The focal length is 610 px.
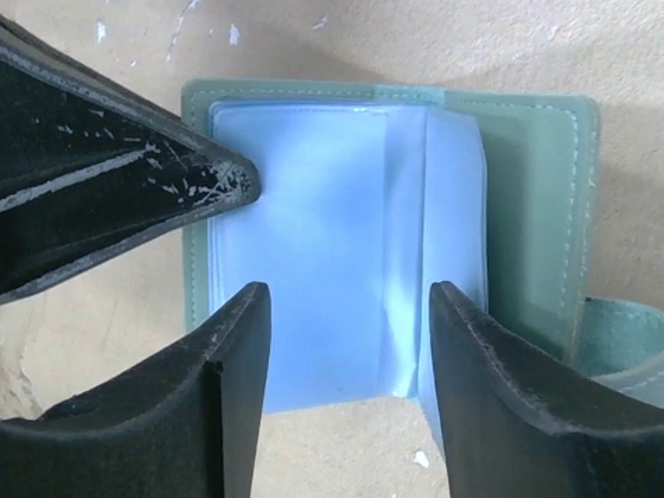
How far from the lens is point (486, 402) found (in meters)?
0.09

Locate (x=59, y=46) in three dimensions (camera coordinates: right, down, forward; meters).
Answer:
(-0.119, -0.089, 0.265)

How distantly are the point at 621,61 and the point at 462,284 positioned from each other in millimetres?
71

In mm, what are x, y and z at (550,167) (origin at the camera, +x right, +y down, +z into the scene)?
(49, -18, 133)

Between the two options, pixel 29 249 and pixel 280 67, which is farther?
pixel 280 67

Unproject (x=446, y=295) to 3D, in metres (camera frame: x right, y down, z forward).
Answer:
(0.025, 0.010, 0.131)

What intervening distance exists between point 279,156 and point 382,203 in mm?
35

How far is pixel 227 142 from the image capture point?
179 millimetres

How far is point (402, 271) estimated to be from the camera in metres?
0.19

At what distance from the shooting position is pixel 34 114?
14.6 centimetres

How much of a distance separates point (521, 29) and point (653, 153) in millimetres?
49

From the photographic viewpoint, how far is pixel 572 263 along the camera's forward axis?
131 mm

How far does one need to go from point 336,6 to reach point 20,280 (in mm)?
123

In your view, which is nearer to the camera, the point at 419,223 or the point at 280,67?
the point at 419,223

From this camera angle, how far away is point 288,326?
0.19m

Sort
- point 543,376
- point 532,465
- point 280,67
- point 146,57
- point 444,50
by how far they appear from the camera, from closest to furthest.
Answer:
1. point 532,465
2. point 543,376
3. point 444,50
4. point 280,67
5. point 146,57

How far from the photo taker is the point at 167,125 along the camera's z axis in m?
0.16

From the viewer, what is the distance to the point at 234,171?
0.571ft

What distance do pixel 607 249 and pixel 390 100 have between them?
7.6cm

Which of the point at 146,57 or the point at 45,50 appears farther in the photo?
the point at 146,57

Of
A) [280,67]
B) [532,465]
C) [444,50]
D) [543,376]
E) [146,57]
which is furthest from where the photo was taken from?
[146,57]

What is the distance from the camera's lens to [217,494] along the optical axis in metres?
0.10

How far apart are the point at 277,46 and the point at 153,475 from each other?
0.17 meters
